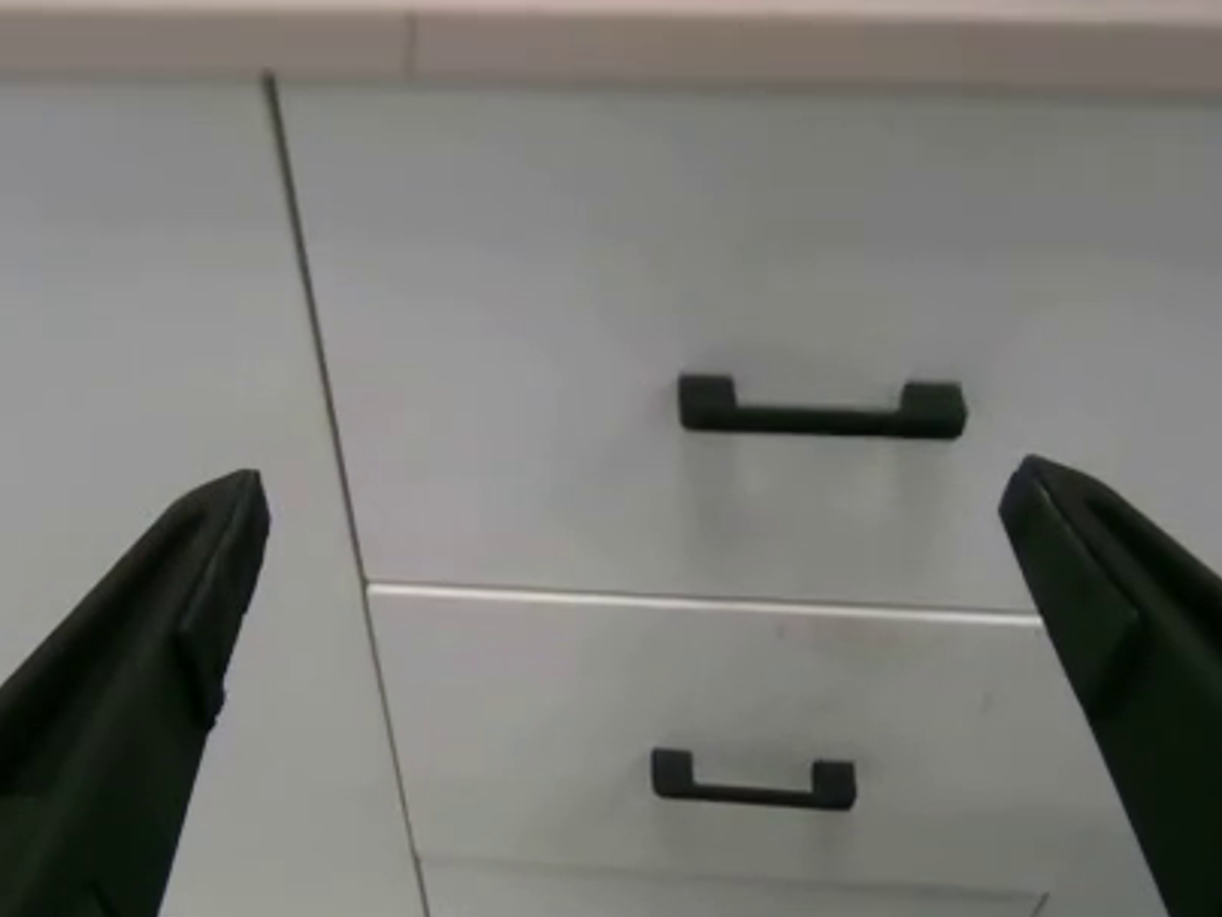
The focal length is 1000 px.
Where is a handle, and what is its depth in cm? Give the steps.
Pixel: (927, 419)
Edges: (678, 404), (965, 412)
Size in pixels = sqrt((965 - 678)^2 + (412 - 404)^2) = 287 px
Actual size: about 10.2 cm
Distance from the camera = focal length * actual size / size in pixels = 1000 * 10.2 / 287 = 35.5 cm
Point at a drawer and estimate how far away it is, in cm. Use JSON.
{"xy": [1129, 267], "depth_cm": 32.9}
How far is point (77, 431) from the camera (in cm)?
39.7
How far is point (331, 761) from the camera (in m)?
0.520
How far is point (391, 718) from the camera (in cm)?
49.5
